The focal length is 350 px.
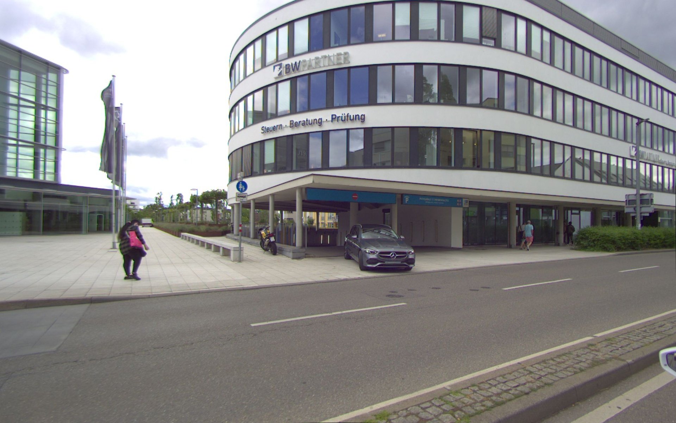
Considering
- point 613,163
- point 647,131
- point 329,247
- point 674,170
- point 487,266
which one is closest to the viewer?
point 487,266

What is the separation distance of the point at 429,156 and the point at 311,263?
42.4 feet

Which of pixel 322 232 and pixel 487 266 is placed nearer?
pixel 487 266

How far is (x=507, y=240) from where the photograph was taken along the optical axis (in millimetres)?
22062

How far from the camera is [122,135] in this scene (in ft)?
91.8

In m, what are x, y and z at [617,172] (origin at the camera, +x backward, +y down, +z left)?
(-29.39, -3.38, -23.43)

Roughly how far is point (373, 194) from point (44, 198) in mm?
56235

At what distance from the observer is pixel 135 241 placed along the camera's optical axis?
30.1 feet

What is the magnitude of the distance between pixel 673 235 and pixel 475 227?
572 inches

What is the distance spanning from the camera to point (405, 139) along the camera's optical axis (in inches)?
996

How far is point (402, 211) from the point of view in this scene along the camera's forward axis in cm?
2482

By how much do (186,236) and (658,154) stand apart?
4218 cm

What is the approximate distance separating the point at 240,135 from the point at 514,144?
64.5 ft

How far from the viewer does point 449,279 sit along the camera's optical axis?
912 cm

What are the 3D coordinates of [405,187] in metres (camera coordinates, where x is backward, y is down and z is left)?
(-16.57, -1.20, -3.09)

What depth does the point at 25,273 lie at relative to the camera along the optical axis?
8018 millimetres

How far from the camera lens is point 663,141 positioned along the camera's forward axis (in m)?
34.3

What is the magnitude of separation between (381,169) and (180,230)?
1790cm

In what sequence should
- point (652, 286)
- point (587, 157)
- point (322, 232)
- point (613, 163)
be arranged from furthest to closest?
point (322, 232), point (613, 163), point (587, 157), point (652, 286)

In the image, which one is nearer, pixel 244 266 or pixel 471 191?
pixel 244 266

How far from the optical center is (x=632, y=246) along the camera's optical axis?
2114cm

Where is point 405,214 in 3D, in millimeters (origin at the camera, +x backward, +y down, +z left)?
(-24495, 56, -4569)

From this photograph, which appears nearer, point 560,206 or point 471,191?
point 471,191
